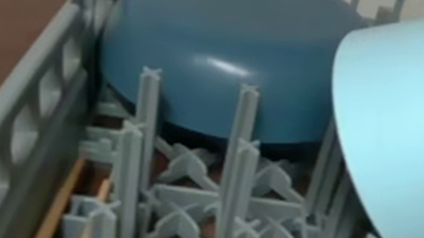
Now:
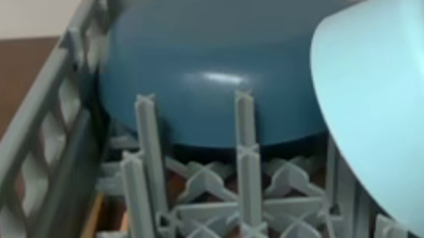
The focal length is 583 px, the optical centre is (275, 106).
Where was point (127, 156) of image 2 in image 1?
[128, 126]
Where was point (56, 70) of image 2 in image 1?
[65, 26]
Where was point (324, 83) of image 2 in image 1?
[343, 95]
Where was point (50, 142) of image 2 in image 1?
[45, 95]
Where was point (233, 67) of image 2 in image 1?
[242, 59]
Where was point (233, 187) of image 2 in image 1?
[215, 176]
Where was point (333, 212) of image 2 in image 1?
[309, 221]
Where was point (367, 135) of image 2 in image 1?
[377, 154]
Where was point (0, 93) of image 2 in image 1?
out of view
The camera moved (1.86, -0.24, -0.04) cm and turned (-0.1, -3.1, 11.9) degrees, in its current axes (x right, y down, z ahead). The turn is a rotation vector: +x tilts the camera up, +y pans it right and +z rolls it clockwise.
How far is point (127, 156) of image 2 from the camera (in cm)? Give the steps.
Same point in image 1: (128, 126)
Lens distortion: small
Corrected for the turn = (128, 126) rotated by (0.1, 3.1, -11.9) degrees = (168, 151)
Disparity in x = 168 - 127 = 41 px
Pixels from centre = 168 - 275 = -107 px
Depth = (focal length · move right - pixels from centre · move ahead) / disparity = (583 · 1.86 - (-107) · (-0.04)) / 41 = (1084.38 - 4.28) / 41 = 1080.1 / 41 = 26.3 cm
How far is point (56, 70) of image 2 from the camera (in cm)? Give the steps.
Same point in image 1: (65, 26)
Lens distortion: small
Corrected for the turn = (65, 26) rotated by (0.1, 3.1, -11.9) degrees = (88, 67)
Disparity in x = 88 - 56 = 32 px
Pixels from centre = 88 - 275 = -187 px
Depth = (focal length · move right - pixels from centre · move ahead) / disparity = (583 · 1.86 - (-187) · (-0.04)) / 32 = (1084.38 - 7.48) / 32 = 1076.9 / 32 = 33.7 cm
